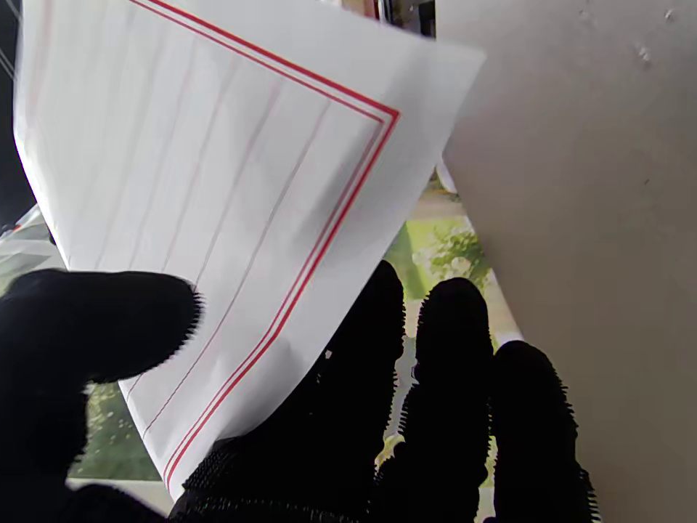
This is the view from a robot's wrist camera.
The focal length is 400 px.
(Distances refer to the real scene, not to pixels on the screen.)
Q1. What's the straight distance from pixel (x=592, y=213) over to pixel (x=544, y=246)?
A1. A string stretched from pixel (x=592, y=213) to pixel (x=544, y=246) would measure 108 millimeters.

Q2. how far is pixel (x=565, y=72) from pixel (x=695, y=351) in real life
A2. Pixel (x=565, y=72) lies at a distance from pixel (x=695, y=351) of about 234 millimeters.

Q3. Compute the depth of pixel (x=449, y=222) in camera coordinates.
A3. Pixel (x=449, y=222) is at a depth of 808 millimeters.

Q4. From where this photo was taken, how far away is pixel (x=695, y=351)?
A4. Along the camera's viewing axis, pixel (x=695, y=351) is 245 millimeters out.

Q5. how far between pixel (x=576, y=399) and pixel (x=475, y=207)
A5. Pixel (x=576, y=399) and pixel (x=475, y=207) are 379 millimeters apart.

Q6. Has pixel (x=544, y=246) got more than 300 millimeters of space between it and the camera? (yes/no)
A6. Yes

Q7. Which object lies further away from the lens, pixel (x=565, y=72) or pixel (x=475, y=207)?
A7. From the camera's viewpoint, the farther of pixel (x=565, y=72) and pixel (x=475, y=207) is pixel (x=475, y=207).

